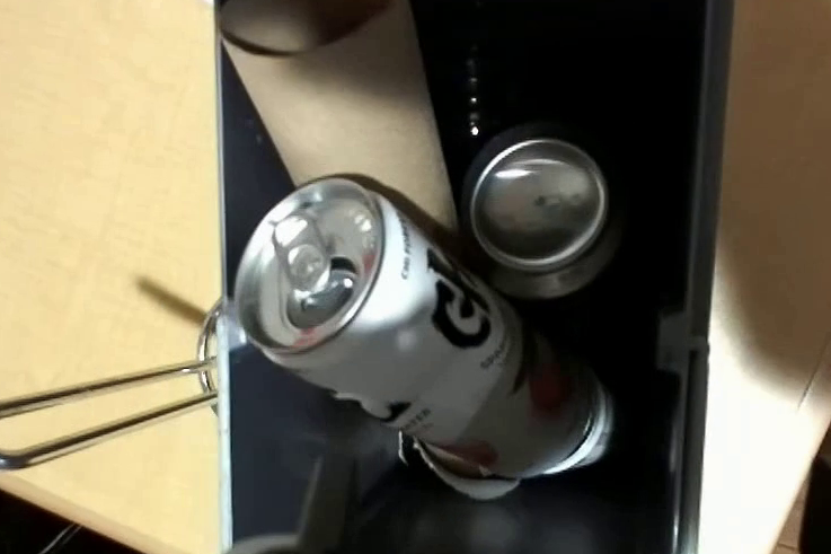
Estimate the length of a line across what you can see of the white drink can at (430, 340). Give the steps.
True size ~ 5.6 cm
Edges: (377, 419), (474, 276)
Size in the image = sqrt((474 - 377)**2 + (419 - 276)**2) = 173 px
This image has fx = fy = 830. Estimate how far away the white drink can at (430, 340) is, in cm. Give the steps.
Depth = focal length * true size / size in the image = 830 * 5.6 / 173 = 26.9 cm
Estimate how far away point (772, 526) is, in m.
0.571
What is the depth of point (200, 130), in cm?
63.1
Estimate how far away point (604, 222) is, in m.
0.318
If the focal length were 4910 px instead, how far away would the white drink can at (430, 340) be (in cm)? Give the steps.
Depth = focal length * true size / size in the image = 4910 * 5.6 / 173 = 158.9 cm
